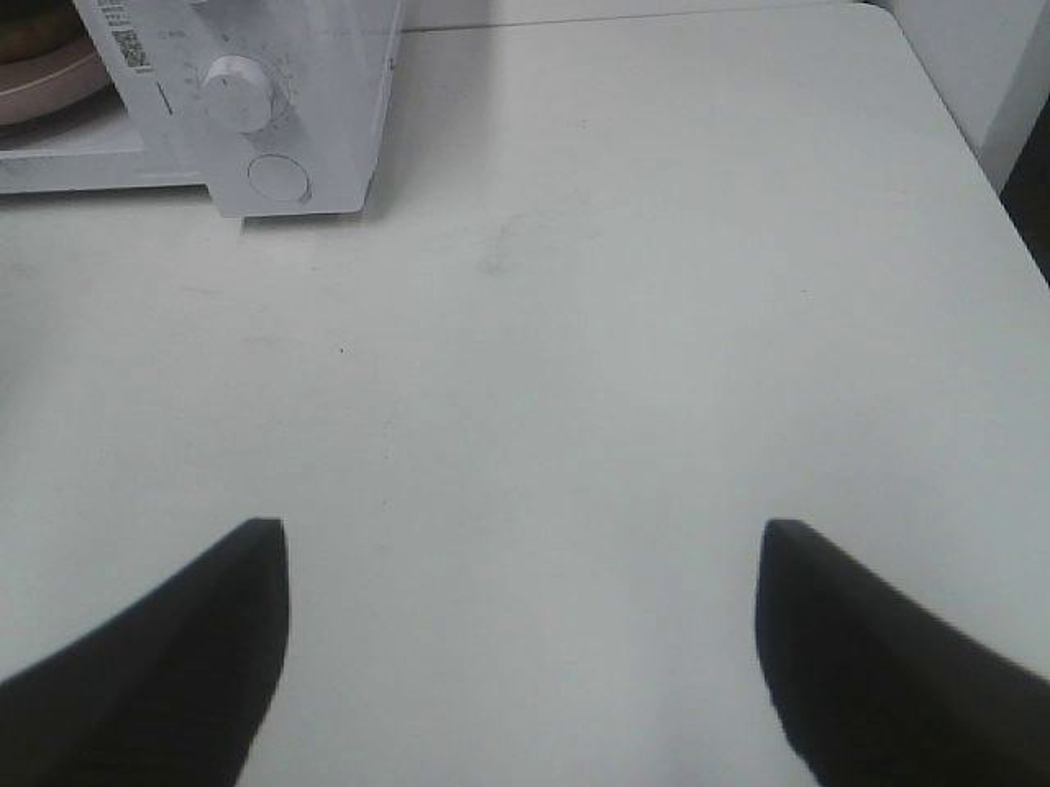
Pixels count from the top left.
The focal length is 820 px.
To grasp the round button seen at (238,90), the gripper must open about 0.04m.
